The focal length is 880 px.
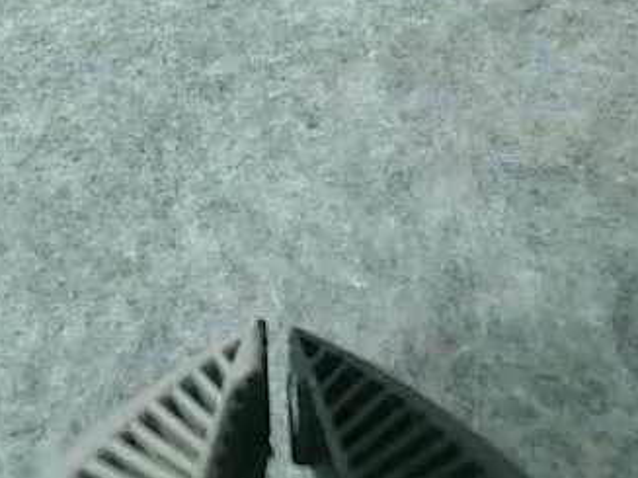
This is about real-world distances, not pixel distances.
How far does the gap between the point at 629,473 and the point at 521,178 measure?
6.4 cm

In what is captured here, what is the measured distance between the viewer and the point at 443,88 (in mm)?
202

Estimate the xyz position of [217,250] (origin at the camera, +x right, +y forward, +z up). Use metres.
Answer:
(-0.022, 0.194, -0.003)

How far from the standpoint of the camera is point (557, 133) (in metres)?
0.193

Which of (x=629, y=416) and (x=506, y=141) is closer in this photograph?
(x=629, y=416)

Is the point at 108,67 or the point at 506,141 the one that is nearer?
the point at 506,141

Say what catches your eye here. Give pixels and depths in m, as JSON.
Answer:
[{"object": "grey desk", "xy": [322, 22], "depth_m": 0.215}]

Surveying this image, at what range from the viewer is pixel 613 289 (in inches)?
6.94

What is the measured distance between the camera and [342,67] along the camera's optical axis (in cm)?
20.9

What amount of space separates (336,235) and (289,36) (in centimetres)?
5.6

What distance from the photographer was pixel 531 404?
17.0 cm

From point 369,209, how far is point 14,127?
90 millimetres

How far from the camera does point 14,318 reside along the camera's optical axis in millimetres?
195

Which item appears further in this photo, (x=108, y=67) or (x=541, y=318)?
(x=108, y=67)

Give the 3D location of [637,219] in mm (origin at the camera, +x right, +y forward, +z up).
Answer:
(66, 181, 4)

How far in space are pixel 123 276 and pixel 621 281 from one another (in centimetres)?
10.5

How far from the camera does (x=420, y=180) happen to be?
0.193 metres

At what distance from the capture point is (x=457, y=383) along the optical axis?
0.174 metres
